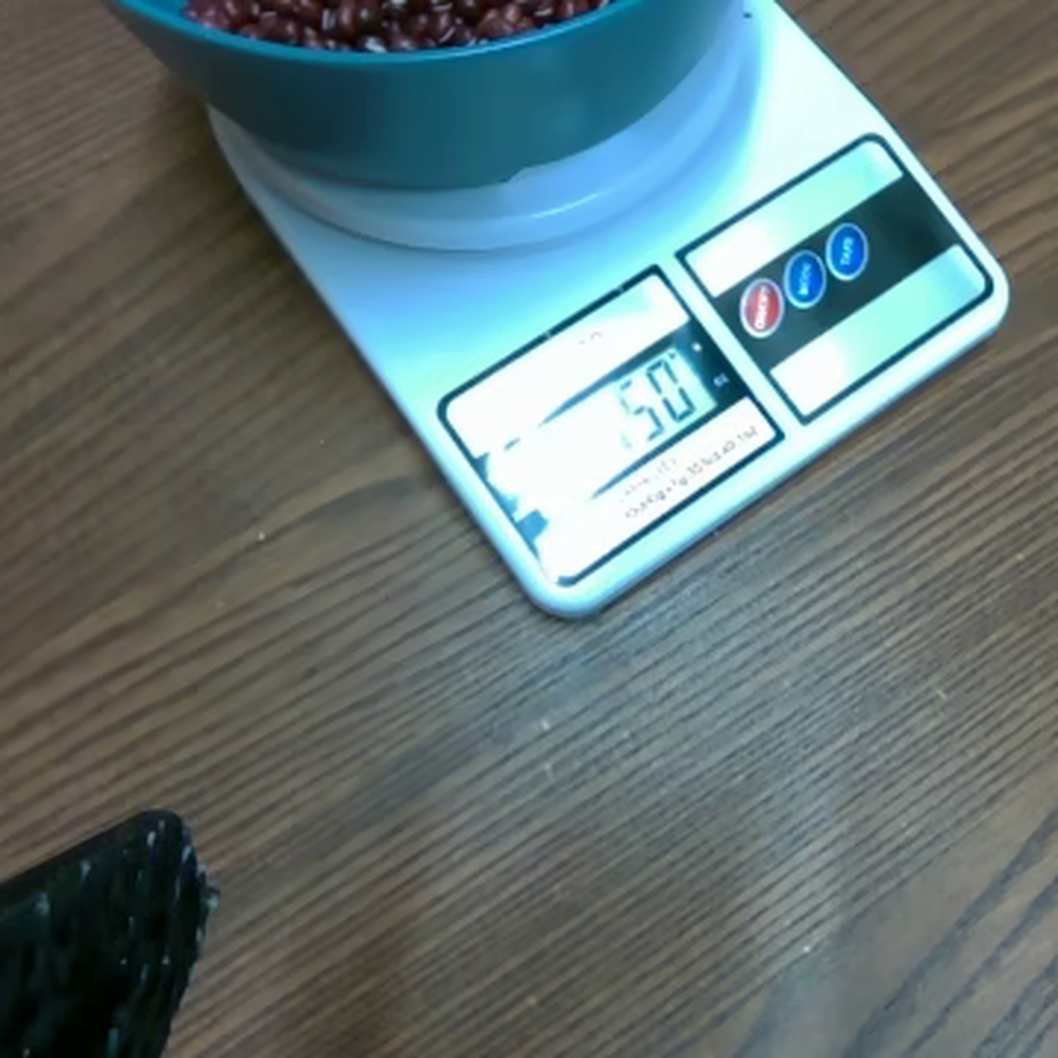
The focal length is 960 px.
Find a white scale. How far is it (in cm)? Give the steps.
Position in the image: (639, 318)
Edges: (382, 382), (833, 64)
Size in pixels = sqrt((833 - 382)**2 + (382 - 64)**2) = 552 px
Physical size ~ 15.2 cm
Distance = focal length * physical size / size in pixels = 960 * 15.2 / 552 = 26.4 cm
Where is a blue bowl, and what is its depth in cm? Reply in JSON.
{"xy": [421, 119], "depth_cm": 18.3}
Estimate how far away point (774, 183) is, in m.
0.25
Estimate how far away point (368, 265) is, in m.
0.24
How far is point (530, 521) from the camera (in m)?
0.23
